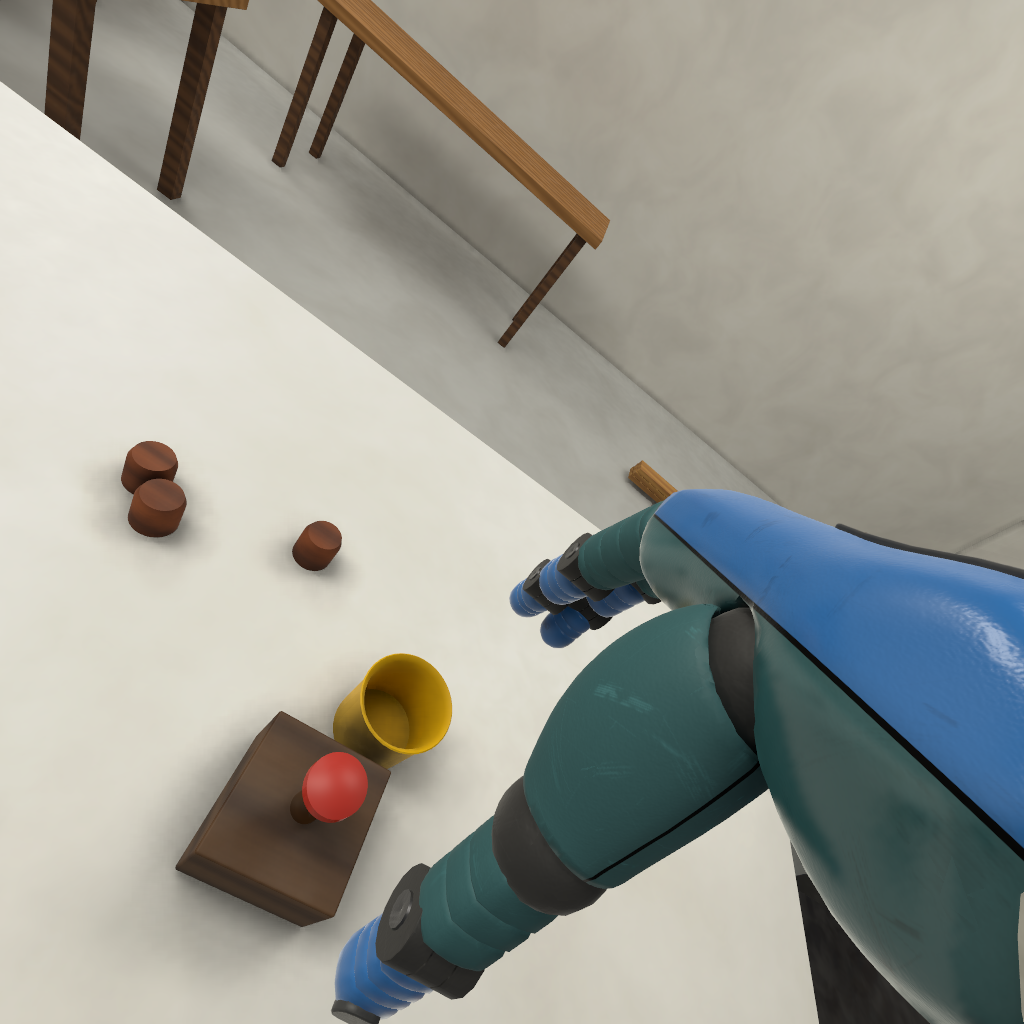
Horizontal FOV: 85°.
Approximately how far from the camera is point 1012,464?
385.0cm

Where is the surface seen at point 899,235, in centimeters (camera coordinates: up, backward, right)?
(158.8, -320.2, 222.6)

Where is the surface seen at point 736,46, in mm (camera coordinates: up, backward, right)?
(2394, -2867, 1155)

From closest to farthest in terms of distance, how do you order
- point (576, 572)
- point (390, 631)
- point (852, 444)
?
point (576, 572)
point (390, 631)
point (852, 444)

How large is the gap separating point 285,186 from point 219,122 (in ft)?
1.433

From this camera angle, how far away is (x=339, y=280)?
2.570m

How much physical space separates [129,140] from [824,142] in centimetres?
336.9

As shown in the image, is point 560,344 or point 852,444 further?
point 852,444

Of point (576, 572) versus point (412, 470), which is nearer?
point (576, 572)

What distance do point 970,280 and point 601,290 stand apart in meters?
2.139

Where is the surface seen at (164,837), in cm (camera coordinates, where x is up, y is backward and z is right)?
(-22.4, -38.4, -23.9)

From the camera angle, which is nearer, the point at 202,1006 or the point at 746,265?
the point at 202,1006

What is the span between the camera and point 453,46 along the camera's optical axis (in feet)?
10.225

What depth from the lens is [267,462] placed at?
614 millimetres

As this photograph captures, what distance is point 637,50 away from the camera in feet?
9.709

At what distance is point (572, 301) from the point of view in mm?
3822

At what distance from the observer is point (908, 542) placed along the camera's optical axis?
4390mm

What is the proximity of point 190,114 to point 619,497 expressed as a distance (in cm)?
238.7

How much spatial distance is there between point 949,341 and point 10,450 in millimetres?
4470

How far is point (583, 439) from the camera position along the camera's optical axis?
10.166 feet

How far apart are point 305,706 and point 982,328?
4.402 meters

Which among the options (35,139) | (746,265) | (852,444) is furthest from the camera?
(852,444)

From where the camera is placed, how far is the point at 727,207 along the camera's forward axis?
3.299 meters
